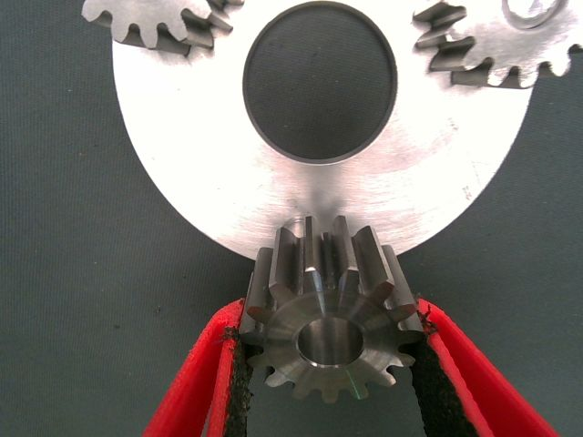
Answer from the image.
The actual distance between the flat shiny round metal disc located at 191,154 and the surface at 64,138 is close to 5.1 cm.
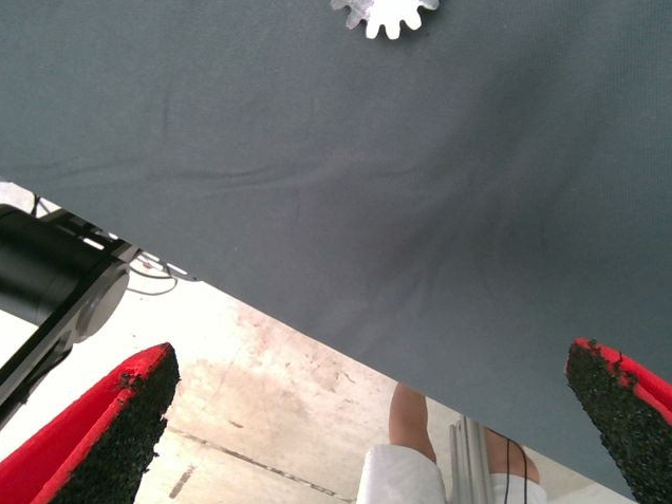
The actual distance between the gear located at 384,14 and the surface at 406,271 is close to 13.3 cm.
